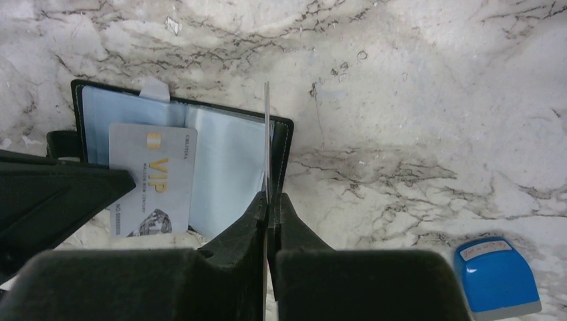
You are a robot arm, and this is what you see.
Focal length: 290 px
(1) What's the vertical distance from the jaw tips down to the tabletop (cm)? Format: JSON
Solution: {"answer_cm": 6.0}
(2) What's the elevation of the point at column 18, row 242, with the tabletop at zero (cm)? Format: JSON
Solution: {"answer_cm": 7.8}
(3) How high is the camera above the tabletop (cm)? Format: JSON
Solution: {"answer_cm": 19.1}
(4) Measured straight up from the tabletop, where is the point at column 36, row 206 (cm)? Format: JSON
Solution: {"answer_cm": 6.9}
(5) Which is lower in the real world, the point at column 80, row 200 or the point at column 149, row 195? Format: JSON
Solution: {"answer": "point at column 149, row 195"}
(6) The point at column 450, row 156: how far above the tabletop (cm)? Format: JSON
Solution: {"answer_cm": 0.0}
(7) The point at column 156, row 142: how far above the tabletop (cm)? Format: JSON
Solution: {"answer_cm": 1.8}
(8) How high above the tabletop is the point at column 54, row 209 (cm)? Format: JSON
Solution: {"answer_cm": 6.3}
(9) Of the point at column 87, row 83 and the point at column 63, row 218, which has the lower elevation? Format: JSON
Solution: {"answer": "point at column 87, row 83"}
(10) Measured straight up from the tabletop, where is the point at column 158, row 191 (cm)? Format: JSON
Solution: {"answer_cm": 1.6}
